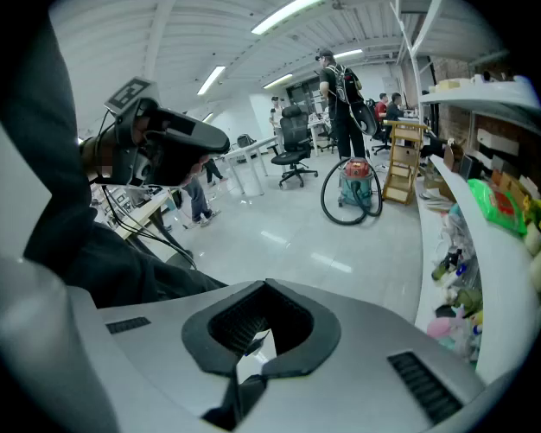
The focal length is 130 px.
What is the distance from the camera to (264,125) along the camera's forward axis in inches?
175.18

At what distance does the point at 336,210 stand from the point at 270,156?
3.723m

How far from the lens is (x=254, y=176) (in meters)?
1.949

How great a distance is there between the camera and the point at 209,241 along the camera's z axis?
61.62 inches

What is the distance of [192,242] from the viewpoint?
1672 millimetres

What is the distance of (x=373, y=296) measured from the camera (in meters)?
0.620

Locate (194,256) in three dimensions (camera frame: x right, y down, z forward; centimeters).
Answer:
(-93.7, 49.2, 142.8)

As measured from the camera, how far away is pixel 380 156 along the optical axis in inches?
81.45

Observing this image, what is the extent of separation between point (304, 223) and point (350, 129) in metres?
1.541

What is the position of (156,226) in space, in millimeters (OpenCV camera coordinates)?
(-1254, 106, 1162)

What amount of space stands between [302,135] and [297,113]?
14.05 inches

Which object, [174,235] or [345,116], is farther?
[174,235]

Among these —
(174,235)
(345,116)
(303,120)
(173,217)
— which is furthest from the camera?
(173,217)

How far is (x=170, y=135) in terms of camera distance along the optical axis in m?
0.109

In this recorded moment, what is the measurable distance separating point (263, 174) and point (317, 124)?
180.0cm

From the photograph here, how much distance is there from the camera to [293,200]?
1725mm

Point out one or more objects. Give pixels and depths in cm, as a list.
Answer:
- vacuum cleaner (357, 183): 108.9 cm

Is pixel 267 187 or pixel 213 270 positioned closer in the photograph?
pixel 213 270
